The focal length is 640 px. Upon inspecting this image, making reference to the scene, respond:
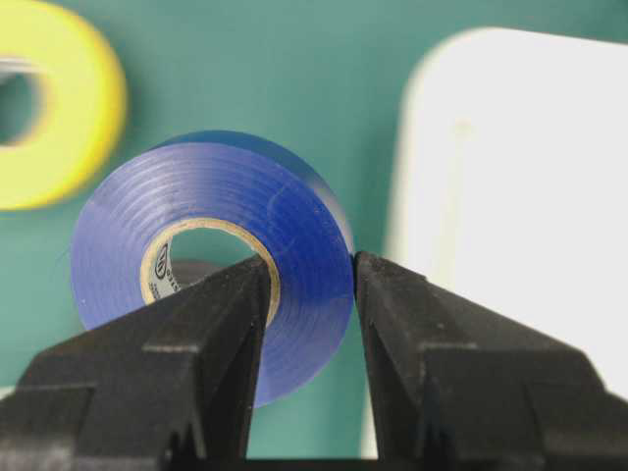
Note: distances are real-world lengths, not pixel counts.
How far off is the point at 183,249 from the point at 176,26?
0.286 feet

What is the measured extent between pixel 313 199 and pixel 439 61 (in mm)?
107

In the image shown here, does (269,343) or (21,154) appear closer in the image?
(269,343)

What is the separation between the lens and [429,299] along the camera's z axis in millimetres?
109

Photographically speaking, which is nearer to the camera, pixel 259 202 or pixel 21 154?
pixel 259 202

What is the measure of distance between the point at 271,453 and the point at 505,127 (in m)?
0.166

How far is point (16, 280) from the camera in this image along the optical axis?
24.1 centimetres

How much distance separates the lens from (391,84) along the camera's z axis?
0.263m

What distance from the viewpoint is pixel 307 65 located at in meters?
0.257

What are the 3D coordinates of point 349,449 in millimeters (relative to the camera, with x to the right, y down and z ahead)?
(16, 85, 263)

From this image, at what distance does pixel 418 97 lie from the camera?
0.744ft

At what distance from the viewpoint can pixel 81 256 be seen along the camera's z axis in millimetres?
147

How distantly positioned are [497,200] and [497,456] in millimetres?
205

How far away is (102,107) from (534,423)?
19.4 cm

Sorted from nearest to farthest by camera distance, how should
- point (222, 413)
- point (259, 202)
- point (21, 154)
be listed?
point (222, 413) < point (259, 202) < point (21, 154)

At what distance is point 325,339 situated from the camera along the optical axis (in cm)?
15.2

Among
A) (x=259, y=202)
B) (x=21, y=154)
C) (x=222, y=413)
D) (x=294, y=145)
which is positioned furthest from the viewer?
(x=294, y=145)

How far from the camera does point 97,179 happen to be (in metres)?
0.245

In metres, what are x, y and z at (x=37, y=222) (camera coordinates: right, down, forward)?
(-0.103, -0.009, 0.242)

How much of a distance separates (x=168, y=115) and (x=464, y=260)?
13.4cm

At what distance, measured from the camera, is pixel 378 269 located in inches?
5.10

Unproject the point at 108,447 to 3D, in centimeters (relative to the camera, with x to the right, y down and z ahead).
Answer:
(-2.3, 2.3, 7.3)

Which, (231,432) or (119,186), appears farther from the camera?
(119,186)
